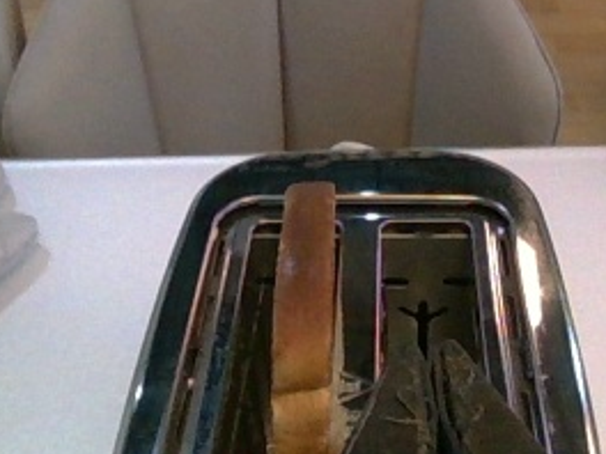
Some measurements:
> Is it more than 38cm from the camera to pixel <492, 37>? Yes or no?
yes
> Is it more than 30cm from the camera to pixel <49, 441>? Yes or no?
yes
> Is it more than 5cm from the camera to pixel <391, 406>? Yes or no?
yes
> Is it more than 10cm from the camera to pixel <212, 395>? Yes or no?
yes
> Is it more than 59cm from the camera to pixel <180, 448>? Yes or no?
no
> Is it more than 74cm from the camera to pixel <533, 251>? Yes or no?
no
